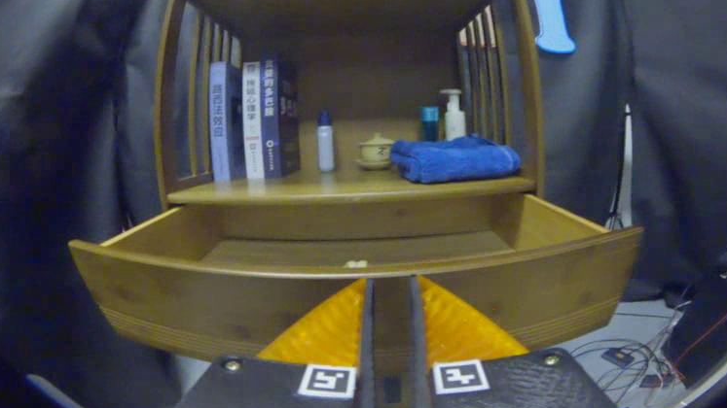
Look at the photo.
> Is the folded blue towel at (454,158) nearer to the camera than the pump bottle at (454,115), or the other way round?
The folded blue towel.
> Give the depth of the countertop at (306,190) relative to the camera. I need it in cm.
Approximately 44 cm.
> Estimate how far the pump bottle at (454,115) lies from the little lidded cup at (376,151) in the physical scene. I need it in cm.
Approximately 20 cm.
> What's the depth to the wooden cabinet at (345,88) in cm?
Approximately 71 cm.
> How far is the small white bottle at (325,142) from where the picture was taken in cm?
Approximately 64 cm.
